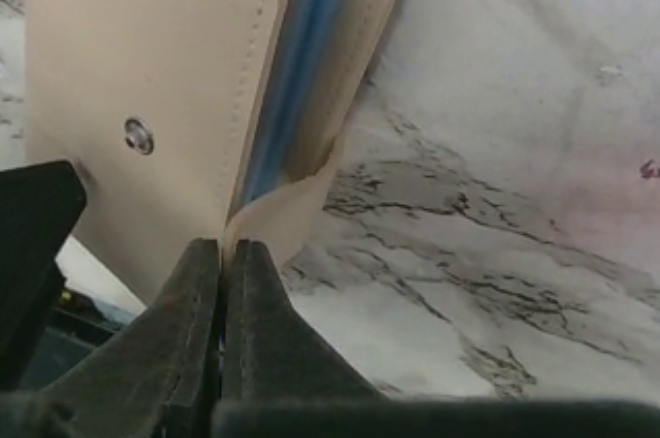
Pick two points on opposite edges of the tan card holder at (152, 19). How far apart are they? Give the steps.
True size ≈ 7.3 cm
Opposite edges: (28, 22), (340, 132)
Size in pixels = sqrt((340 - 28)^2 + (132 - 22)^2) = 331 px
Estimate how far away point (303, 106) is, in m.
0.17
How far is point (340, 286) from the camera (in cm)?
21.3
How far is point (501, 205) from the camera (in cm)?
17.4
